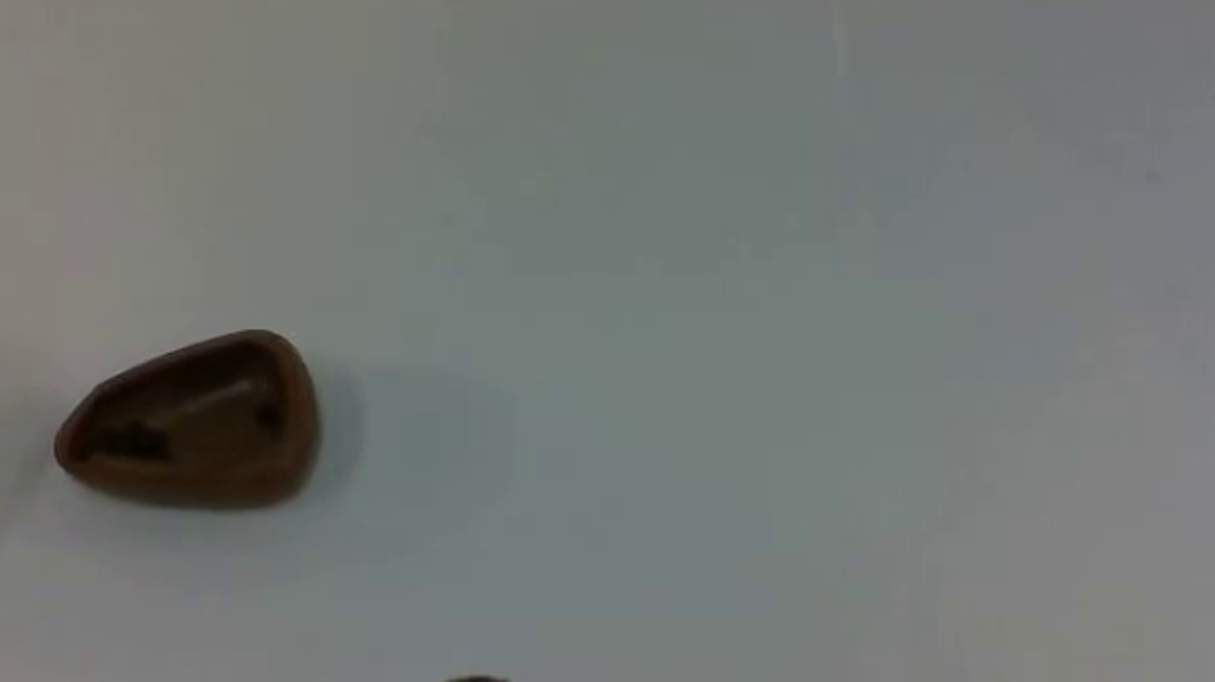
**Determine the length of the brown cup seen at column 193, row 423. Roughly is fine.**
9 cm.

